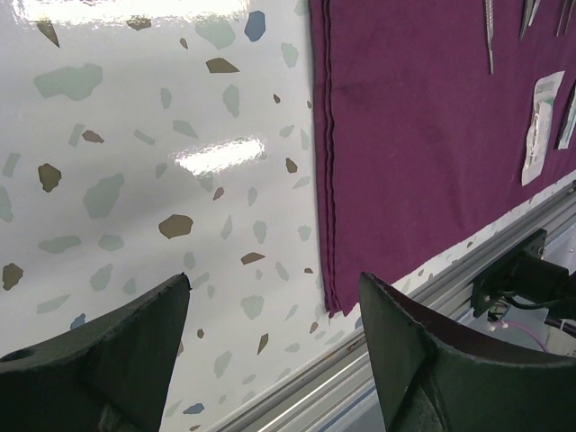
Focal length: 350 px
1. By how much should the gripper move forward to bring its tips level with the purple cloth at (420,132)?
Still 16.7 cm.
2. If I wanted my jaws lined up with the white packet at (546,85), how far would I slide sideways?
Something like 30.9 cm right.
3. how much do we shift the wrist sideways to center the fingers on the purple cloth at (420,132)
11.6 cm right, roughly.
